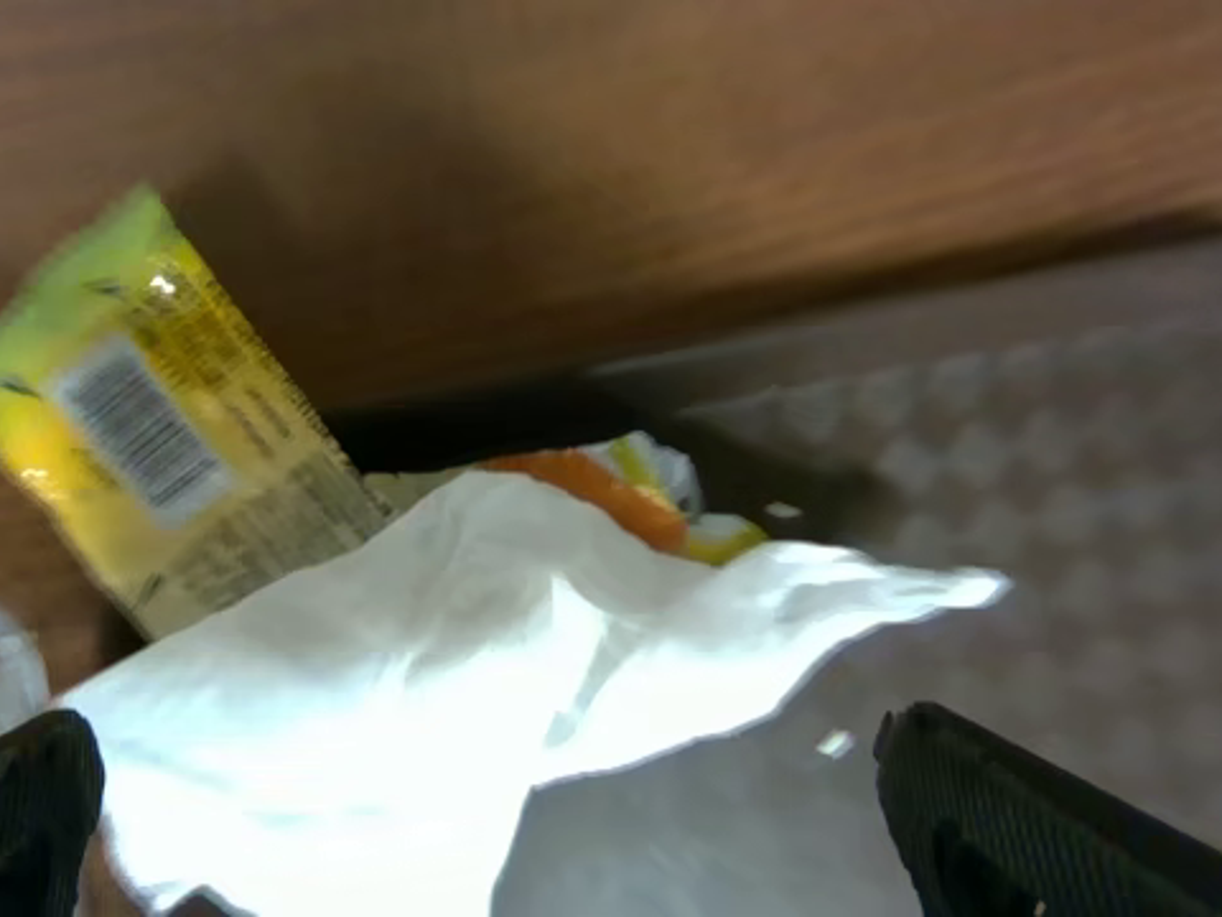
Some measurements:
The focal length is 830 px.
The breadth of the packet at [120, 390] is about 2.5 inches.
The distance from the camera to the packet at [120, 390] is 5.2 inches.
